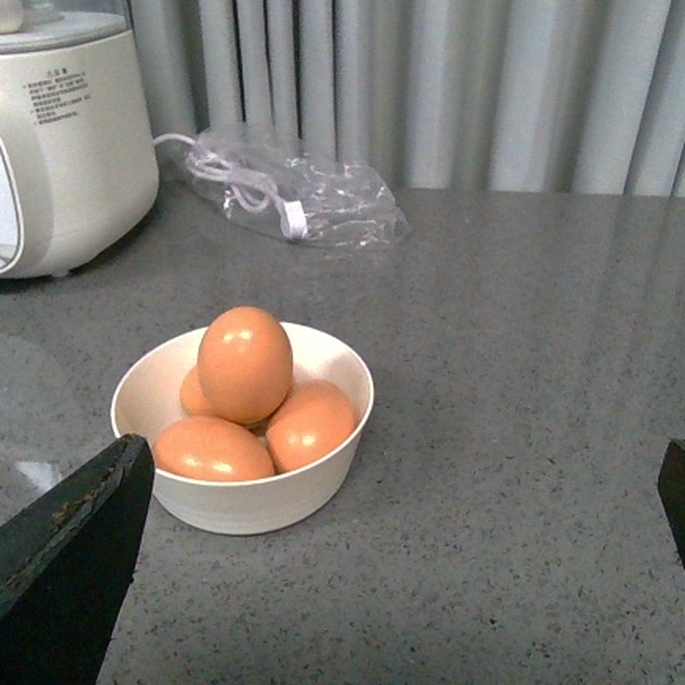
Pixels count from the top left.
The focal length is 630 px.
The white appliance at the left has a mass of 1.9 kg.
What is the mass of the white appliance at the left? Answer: The white appliance has a mass of 1.9 kg.
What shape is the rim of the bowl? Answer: Round
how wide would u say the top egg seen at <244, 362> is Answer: 4.3 cm.
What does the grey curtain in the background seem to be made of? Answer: Fabric
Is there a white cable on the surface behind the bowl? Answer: Yes, there is
